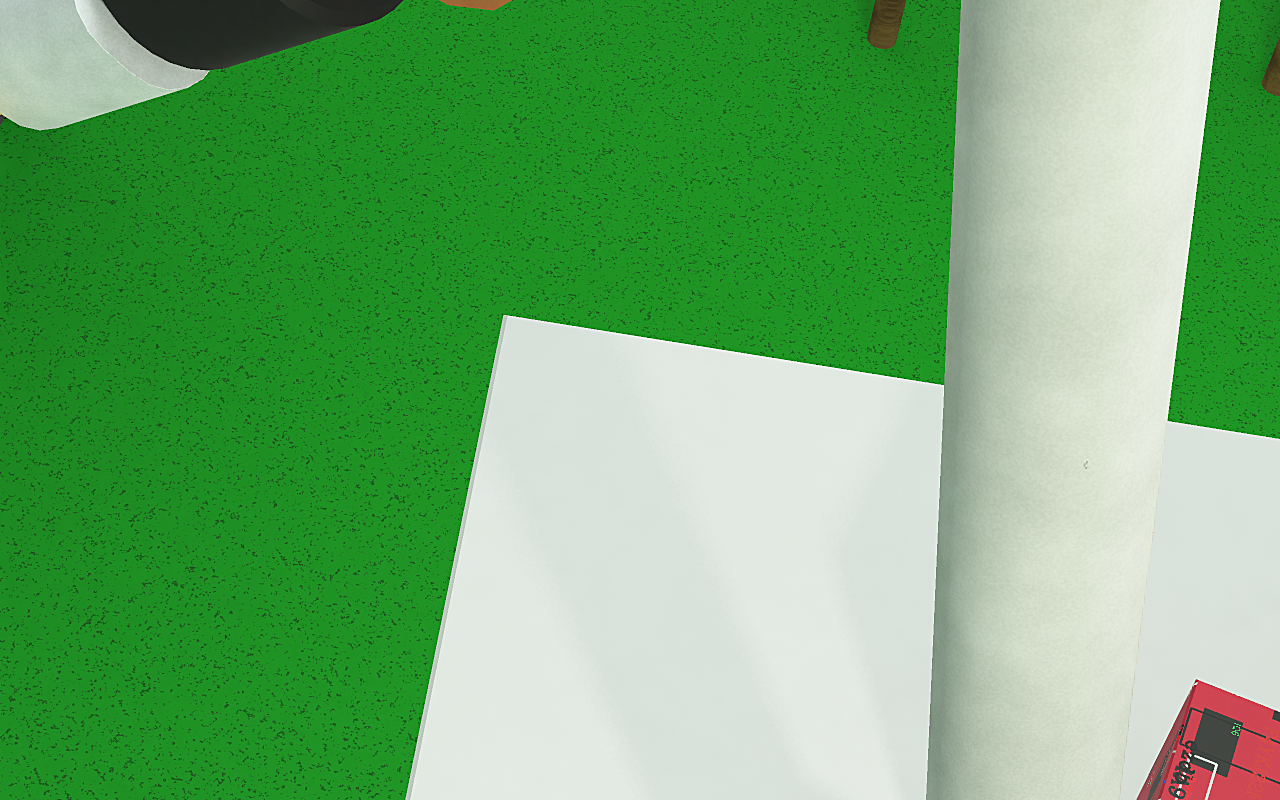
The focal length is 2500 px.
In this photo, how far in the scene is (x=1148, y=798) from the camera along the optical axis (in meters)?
0.834

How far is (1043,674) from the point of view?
1.882 ft

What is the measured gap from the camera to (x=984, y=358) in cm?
52.0

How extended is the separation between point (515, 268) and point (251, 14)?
148.4 centimetres

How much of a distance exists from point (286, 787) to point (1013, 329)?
1315 millimetres

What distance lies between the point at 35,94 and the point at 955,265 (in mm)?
283

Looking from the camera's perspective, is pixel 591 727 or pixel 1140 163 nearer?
pixel 1140 163

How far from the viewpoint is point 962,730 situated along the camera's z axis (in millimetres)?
600

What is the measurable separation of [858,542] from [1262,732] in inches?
10.98

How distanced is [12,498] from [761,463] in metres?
0.955

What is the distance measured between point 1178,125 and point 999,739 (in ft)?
0.583

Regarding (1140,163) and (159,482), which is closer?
(1140,163)

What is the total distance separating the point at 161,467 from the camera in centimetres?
192.3

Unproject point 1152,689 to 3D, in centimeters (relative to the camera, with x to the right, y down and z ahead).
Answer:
(21.2, 12.0, 103.6)

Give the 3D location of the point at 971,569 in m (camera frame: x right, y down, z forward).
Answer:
(0.075, 0.038, 0.563)

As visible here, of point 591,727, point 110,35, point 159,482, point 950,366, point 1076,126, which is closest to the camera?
point 1076,126

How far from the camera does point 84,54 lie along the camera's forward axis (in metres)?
0.650

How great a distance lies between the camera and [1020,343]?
51.0cm

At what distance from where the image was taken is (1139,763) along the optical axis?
3.317ft

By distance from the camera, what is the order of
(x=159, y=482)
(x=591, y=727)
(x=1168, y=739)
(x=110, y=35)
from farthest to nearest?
1. (x=159, y=482)
2. (x=591, y=727)
3. (x=1168, y=739)
4. (x=110, y=35)

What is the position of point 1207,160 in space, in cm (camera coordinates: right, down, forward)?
(52.1, -22.0, 229.4)

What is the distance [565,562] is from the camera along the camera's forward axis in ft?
3.426

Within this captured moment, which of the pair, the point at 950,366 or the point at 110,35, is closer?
the point at 950,366
